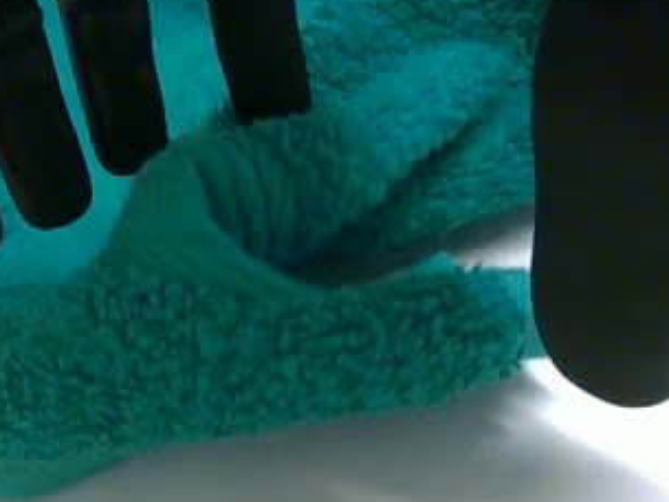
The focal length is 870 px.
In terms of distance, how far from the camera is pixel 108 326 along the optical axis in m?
0.142

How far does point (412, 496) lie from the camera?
14.5cm

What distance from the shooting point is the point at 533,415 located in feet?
0.502

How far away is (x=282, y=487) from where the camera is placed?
150 mm

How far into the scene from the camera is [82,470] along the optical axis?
16.0cm

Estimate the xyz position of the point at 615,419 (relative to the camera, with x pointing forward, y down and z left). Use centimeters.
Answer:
(15.1, 2.9, -4.7)

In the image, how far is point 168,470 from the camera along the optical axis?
15.9 centimetres

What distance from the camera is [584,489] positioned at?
14.1cm

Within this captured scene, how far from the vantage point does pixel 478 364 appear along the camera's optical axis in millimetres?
145

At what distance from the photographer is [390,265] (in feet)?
0.603
